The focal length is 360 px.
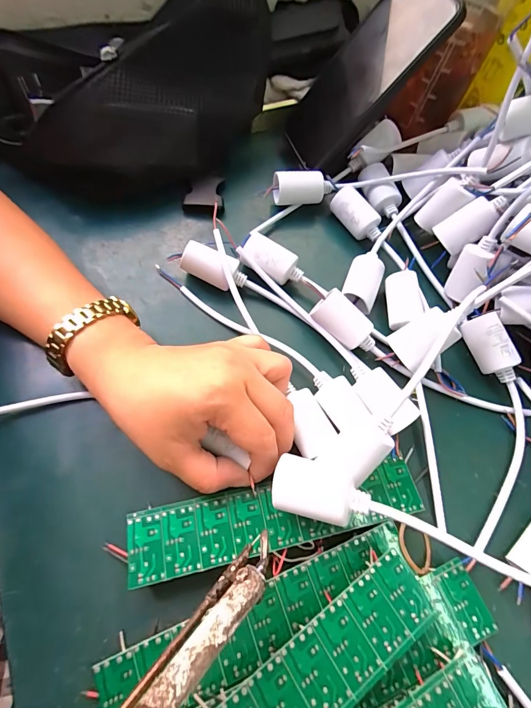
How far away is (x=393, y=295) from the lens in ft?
0.972

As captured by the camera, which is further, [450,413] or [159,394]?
[450,413]

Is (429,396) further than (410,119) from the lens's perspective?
No

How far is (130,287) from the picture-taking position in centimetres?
30.3

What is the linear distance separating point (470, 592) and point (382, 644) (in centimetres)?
6.8

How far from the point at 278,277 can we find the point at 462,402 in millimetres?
174

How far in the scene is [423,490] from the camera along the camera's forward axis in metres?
0.265

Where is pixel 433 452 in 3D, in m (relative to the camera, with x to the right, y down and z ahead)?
(0.121, 0.070, 0.271)

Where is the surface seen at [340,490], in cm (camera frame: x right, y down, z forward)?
(4.1, 7.3, 20.5)

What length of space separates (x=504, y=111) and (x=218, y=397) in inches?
11.36

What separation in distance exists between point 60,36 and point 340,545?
1.448 feet

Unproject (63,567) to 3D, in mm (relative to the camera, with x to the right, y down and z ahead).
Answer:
(-123, 129, 231)

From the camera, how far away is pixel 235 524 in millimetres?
233

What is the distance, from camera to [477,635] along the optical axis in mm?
222

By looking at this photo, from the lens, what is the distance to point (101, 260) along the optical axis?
0.310 m

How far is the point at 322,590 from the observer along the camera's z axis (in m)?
0.224

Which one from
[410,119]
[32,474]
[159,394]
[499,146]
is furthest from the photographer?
[410,119]

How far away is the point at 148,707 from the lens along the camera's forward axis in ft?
0.470

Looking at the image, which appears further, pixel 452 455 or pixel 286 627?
pixel 452 455

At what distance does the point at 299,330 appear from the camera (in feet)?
1.011

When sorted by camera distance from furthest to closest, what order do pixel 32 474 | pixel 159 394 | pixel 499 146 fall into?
pixel 499 146 > pixel 32 474 > pixel 159 394

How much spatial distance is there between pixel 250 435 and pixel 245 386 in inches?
1.11

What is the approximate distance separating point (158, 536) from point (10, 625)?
95 millimetres
